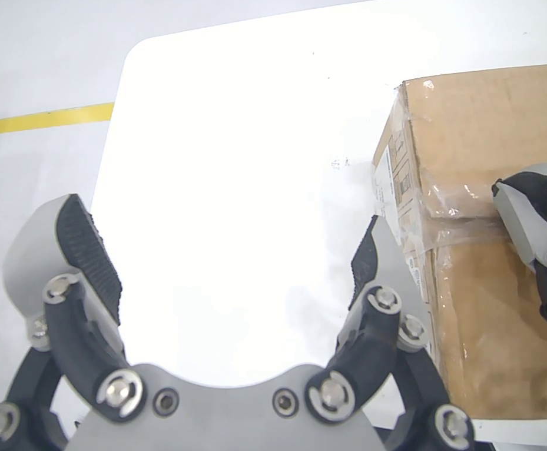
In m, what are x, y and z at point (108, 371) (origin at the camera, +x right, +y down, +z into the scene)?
(-0.040, 0.036, 0.064)

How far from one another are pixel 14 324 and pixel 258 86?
146.6 centimetres

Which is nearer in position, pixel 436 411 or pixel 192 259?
pixel 436 411

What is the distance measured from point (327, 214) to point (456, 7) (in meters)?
0.37

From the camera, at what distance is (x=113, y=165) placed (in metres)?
0.46

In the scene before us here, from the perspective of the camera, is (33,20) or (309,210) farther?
(33,20)

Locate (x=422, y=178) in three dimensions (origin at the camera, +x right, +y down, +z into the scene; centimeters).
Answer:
(10.6, -3.4, 21.5)

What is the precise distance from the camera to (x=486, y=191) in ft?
0.68

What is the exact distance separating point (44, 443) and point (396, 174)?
282mm

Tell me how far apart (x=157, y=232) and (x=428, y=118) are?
370 millimetres

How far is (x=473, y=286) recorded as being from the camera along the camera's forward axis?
0.20 metres

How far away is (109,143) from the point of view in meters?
0.47

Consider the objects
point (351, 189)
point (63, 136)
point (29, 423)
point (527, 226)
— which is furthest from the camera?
point (63, 136)

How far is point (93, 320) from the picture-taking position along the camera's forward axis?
78 mm

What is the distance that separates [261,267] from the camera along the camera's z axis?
0.39 m

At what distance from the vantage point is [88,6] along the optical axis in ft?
4.58

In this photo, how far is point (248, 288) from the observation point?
0.39 metres

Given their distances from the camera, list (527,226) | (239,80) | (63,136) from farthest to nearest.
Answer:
(63,136), (239,80), (527,226)

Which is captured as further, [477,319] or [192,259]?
[192,259]

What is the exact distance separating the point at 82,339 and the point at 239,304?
1.075 feet

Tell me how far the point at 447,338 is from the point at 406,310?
12.9 centimetres

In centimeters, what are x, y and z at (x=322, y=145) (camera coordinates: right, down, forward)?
(7.0, -11.4, 40.9)

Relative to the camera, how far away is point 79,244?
0.09 m
